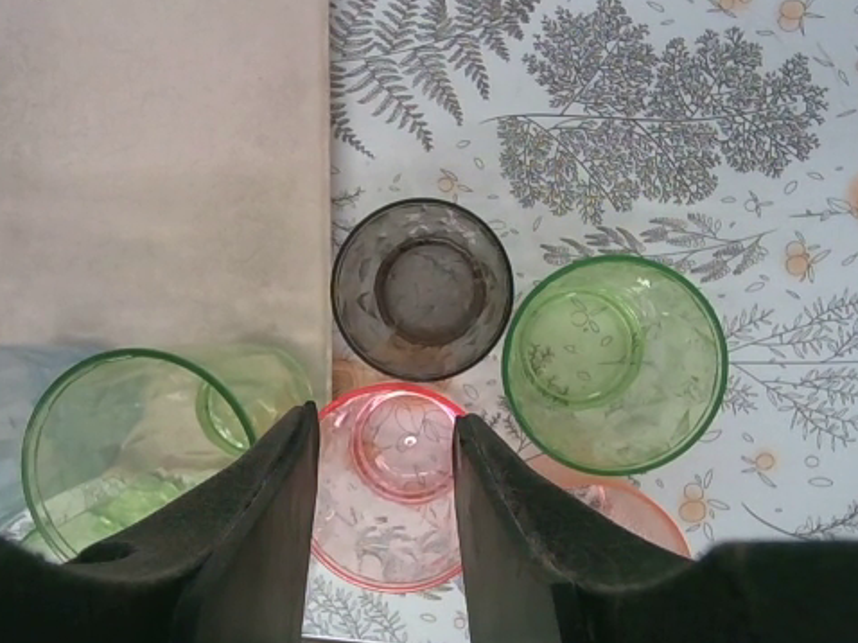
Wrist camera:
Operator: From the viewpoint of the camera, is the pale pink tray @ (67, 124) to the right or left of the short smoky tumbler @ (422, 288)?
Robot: Left
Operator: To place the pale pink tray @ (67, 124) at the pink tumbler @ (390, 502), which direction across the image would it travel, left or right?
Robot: Right
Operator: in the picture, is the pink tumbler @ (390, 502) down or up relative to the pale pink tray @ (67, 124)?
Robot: Down
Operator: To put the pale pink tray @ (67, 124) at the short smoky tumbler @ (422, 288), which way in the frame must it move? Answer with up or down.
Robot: Down
